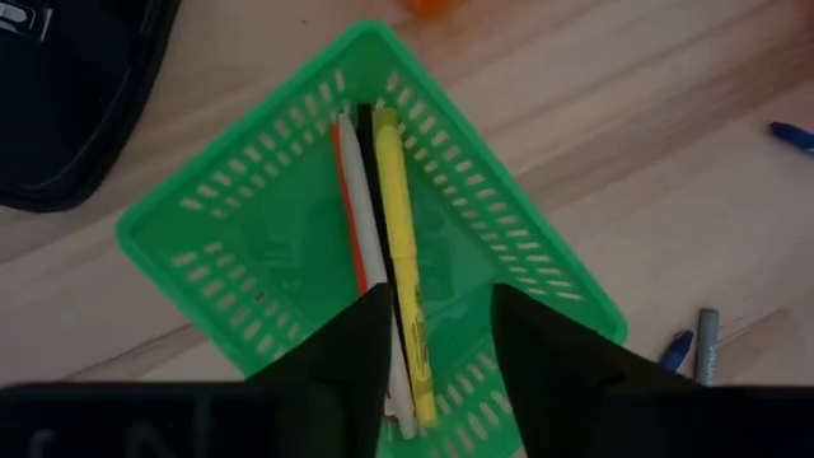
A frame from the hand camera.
From the gripper's fingertips, which is farther away: the green perforated plastic bin at <233, 235> or the grey crayon at <707, 318>?
Answer:
The grey crayon.
If the goal is to move the gripper toward the blue pen at <679, 350>, is the correct sideways direction left or right?
Answer:
Right.
With the green perforated plastic bin at <233, 235> as the fixed target, is the blue pen at <679, 350> moved down or up in the image?
Answer:
Up.
